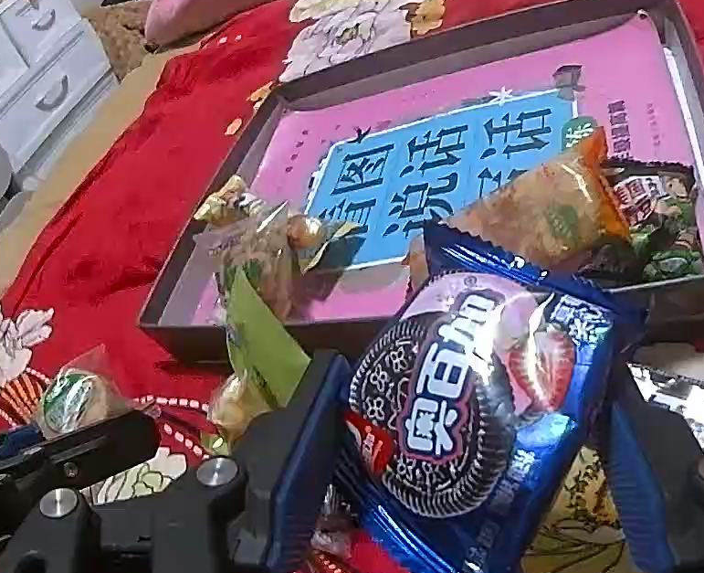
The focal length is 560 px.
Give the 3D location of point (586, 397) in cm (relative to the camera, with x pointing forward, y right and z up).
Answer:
(8.9, 3.9, -2.0)

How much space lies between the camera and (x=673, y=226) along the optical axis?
17.4 centimetres

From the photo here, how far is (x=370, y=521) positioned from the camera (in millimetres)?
103

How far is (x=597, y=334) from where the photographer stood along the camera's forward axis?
9.2 centimetres

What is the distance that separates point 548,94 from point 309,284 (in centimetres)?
17.4

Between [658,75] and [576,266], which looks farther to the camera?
[658,75]

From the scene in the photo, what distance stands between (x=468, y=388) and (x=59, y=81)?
1.743 metres

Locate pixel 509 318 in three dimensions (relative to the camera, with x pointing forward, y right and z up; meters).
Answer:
(0.102, 0.029, -0.006)

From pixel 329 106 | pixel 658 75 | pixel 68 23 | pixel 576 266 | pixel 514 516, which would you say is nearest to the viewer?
pixel 514 516

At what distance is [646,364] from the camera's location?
0.179 m

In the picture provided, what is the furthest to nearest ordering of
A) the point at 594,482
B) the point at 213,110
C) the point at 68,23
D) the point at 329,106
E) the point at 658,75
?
the point at 68,23
the point at 213,110
the point at 329,106
the point at 658,75
the point at 594,482

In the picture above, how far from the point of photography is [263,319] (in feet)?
0.743

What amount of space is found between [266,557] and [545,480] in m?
0.046

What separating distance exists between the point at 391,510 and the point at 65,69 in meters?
1.770

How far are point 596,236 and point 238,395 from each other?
6.31 inches

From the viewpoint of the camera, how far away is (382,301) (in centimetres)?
26.5

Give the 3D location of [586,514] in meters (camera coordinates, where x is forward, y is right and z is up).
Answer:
(0.158, 0.071, -0.075)

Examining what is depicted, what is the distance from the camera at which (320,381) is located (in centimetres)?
10.7

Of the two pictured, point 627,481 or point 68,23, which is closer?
point 627,481

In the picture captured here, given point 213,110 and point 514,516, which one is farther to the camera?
point 213,110

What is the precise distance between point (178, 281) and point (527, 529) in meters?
0.289

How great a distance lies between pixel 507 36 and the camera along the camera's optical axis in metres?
0.332

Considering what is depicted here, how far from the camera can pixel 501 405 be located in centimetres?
9.4
